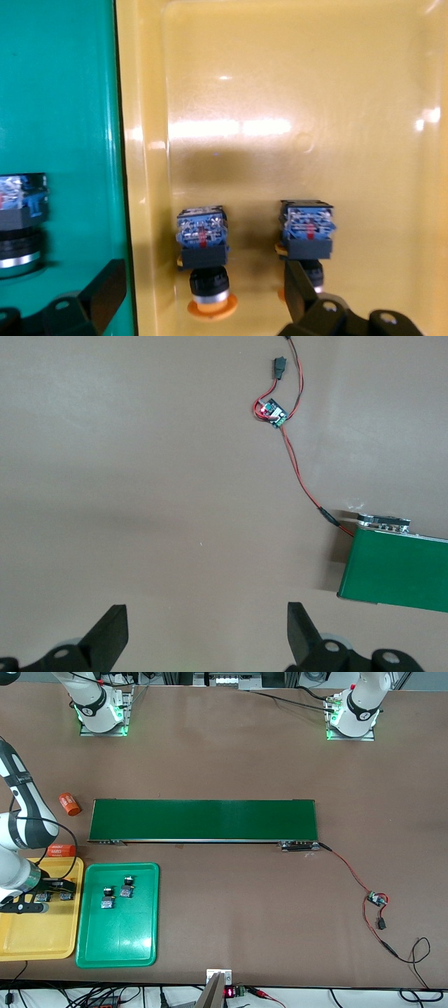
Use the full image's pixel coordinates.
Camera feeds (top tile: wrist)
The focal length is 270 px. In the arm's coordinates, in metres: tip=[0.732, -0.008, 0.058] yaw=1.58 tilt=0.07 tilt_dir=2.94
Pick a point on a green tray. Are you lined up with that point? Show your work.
Green tray: at (62, 105)
Going straight down, the gripper lands at: (209, 251)
Error right in the image: about -0.114 m
Error up in the image: about 0.108 m
Image right, in the arm's axes = (cos(yaw), sin(yaw)) = (cos(1.58), sin(1.58)) = (-0.009, 1.000)
Image up, in the arm's axes = (-sin(yaw), cos(yaw)) = (-1.000, -0.009)
Move = error right * image right + error up * image up = -0.114 * (-0.009, 1.000) + 0.108 * (-1.000, -0.009) = (-0.107, -0.115) m
Target = tip + move = (0.732, -0.008) + (-0.107, -0.115) = (0.625, -0.123) m
Length of the move = sqrt((-0.107)^2 + (-0.115)^2) = 0.157 m
Lined up (within 0.02 m)? 0.157 >= 0.02, so no
